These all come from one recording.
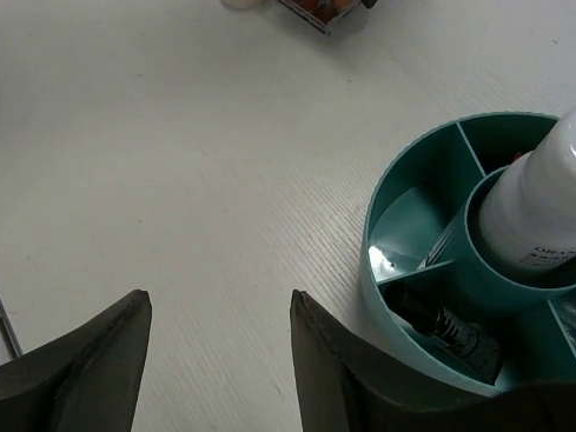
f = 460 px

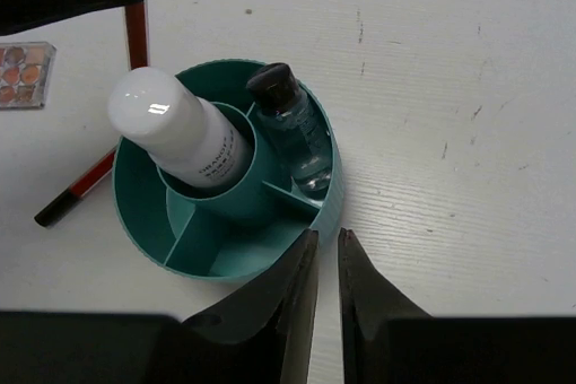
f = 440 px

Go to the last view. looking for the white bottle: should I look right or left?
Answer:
Left.
